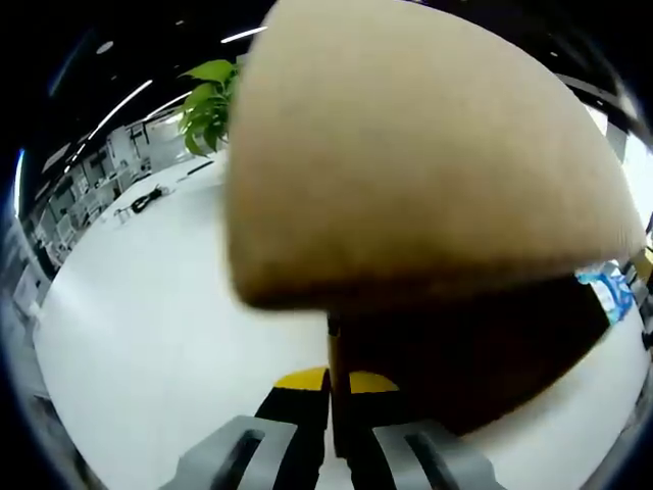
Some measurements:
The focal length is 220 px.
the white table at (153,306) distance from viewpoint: 8.7 in
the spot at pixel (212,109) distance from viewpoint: 10.1 in
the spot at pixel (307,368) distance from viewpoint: 7.1 in
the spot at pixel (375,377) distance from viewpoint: 3.6 in
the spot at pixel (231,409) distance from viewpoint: 5.8 in
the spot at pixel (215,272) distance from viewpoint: 10.4 in
